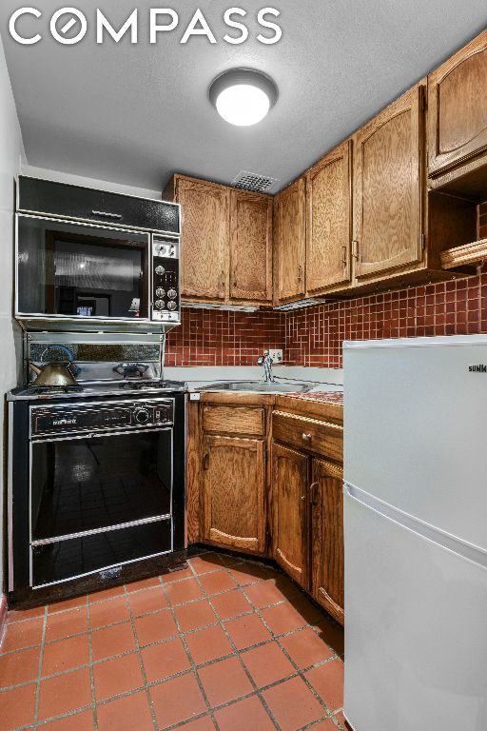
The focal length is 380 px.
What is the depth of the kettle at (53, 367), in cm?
199.3
